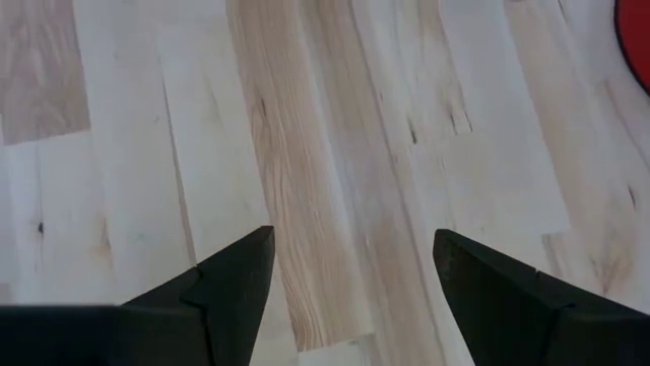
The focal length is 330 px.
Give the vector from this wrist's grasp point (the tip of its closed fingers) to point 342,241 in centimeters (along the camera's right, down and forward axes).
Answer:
(-0.1, 1.4, 7.8)

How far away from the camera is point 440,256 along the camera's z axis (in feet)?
0.337

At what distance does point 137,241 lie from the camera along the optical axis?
0.180 m

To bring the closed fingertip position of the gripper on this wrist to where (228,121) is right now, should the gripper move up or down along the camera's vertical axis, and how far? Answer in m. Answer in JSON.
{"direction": "up", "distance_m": 0.055}

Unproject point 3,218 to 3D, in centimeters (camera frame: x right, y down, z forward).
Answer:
(-17.4, 1.8, 17.7)

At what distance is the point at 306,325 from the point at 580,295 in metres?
0.143

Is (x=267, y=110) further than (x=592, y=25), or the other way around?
(x=592, y=25)

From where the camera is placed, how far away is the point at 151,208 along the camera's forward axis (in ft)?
0.600

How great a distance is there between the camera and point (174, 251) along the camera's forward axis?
0.181 m

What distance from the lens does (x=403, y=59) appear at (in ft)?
0.669

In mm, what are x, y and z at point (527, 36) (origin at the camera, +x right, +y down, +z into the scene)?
(131, -96, 212)

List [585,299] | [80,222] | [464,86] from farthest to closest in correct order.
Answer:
[464,86] > [80,222] > [585,299]

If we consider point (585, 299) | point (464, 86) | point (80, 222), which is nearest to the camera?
point (585, 299)

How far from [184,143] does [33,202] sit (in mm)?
87

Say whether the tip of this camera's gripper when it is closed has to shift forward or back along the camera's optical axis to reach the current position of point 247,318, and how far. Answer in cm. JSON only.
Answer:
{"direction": "back", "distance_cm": 2.9}

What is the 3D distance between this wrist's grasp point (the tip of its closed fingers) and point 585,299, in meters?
0.061

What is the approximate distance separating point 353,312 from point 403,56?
0.156m

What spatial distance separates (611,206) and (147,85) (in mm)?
290

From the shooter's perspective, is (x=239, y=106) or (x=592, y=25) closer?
(x=239, y=106)

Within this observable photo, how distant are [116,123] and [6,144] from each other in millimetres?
59

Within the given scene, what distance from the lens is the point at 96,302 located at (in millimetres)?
175

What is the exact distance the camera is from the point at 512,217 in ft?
0.643

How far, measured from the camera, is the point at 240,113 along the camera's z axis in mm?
193

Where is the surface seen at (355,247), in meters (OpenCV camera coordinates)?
(0.017, 0.036, 0.188)

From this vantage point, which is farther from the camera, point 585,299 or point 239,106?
point 239,106

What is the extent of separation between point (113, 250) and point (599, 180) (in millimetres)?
290

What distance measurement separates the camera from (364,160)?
7.65 inches
